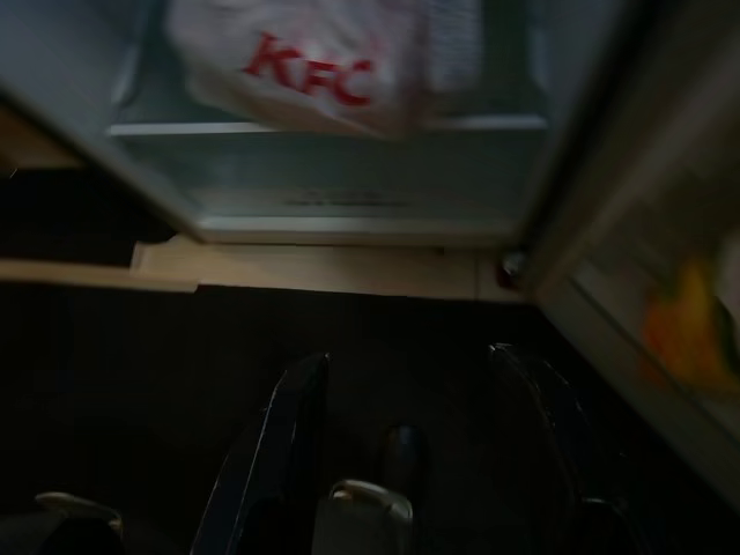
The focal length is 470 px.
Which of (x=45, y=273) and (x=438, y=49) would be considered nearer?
(x=438, y=49)

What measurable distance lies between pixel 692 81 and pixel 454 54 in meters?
0.21

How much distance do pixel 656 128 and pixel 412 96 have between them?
189 mm

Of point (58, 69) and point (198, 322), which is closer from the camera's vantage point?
point (58, 69)

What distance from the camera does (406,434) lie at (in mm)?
660

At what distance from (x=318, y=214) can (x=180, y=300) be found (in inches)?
11.51

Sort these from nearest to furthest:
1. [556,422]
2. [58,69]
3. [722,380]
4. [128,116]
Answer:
1. [556,422]
2. [722,380]
3. [58,69]
4. [128,116]

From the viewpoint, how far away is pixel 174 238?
80.9 centimetres

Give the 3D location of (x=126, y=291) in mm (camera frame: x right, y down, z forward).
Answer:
(-413, 33, 797)

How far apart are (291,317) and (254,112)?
38.1 centimetres

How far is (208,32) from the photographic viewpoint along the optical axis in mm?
373

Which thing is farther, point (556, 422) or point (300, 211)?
point (300, 211)

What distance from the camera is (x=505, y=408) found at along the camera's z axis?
99 millimetres

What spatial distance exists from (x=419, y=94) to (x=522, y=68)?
0.470 ft

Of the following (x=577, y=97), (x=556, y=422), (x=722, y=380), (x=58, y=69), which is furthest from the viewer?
(x=58, y=69)

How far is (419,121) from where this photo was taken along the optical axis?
420 mm

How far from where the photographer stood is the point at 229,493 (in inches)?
2.63

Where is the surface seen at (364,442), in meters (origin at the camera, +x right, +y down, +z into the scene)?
(-0.004, 0.243, 0.667)

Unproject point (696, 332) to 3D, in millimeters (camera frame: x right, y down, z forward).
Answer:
(183, 33, 256)

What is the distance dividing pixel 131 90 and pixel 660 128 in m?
0.53

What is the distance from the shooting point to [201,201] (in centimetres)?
66.7

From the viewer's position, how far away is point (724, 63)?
0.20 m

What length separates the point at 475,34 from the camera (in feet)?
1.30
